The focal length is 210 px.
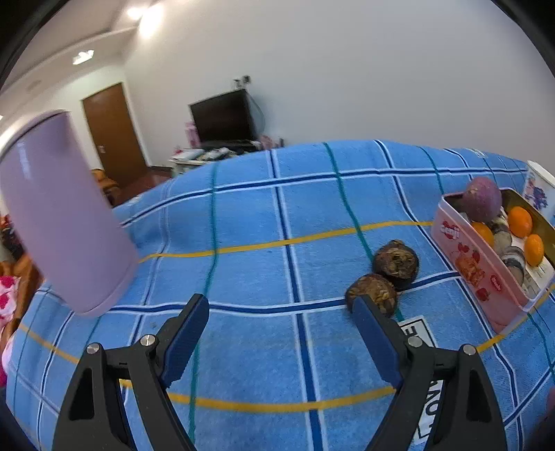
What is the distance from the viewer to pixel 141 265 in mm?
229

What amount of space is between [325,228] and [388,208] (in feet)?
0.289

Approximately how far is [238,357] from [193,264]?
119 mm

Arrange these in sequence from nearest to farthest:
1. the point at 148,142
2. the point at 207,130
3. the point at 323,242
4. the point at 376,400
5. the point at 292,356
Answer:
1. the point at 376,400
2. the point at 292,356
3. the point at 323,242
4. the point at 207,130
5. the point at 148,142

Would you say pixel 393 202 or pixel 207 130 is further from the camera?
pixel 207 130

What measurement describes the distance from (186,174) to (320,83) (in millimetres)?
1258

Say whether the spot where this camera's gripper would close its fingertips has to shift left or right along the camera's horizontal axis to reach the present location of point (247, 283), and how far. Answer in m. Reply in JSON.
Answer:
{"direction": "left", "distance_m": 0.029}

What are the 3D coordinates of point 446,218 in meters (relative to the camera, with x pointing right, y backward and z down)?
(0.168, -0.166, -0.021)

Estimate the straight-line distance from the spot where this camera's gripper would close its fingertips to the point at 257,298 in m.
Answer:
0.051

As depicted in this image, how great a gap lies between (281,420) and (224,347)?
6.8cm

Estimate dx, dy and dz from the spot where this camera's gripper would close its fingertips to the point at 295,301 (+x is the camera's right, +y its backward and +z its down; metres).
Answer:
(0.013, -0.038, 0.016)

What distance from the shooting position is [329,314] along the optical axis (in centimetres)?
15.5

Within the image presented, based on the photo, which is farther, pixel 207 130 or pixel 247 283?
pixel 207 130

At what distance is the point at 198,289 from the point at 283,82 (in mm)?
1537

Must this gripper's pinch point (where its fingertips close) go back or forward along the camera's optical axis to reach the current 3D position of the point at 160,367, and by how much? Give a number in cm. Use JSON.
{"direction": "back", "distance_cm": 7.4}

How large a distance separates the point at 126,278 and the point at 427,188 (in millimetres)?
403

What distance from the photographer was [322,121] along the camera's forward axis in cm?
124.9

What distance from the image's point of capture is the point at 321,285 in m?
0.178

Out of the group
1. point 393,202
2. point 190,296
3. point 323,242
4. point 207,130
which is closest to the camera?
point 190,296

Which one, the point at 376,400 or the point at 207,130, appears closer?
the point at 376,400

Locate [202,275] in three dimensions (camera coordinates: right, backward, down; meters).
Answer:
(-0.076, -0.201, 0.036)

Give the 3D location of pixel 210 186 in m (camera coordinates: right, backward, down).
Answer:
(-0.088, -0.258, -0.068)

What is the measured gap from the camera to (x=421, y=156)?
0.800 ft

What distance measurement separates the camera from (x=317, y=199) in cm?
24.2

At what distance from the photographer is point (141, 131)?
9.932 feet

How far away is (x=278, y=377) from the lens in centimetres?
12.0

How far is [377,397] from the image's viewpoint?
97 millimetres
